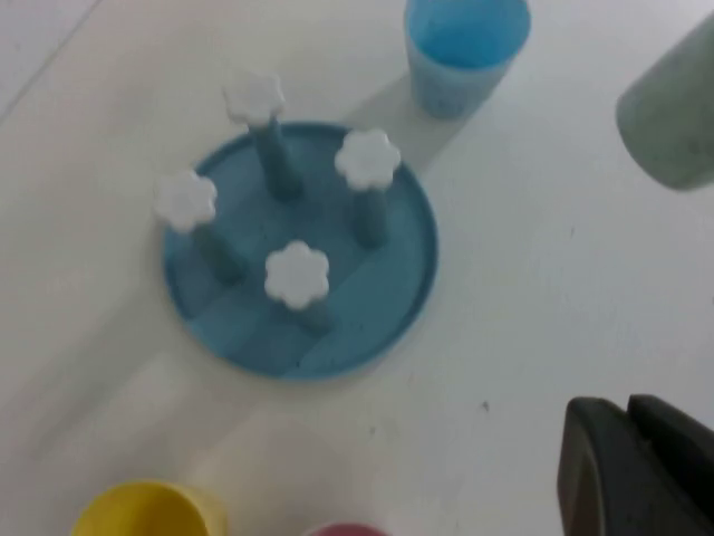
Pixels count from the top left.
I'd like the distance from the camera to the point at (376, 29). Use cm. I'd estimate 54.4 centimetres.
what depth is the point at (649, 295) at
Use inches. Around 18.7 inches.
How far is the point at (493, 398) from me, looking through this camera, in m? 0.459 metres from the camera.
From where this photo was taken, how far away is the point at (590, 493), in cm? Somewhere near 9.5 centimetres.
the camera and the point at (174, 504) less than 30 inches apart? Yes
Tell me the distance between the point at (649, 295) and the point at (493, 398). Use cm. I get 13.3 centimetres.
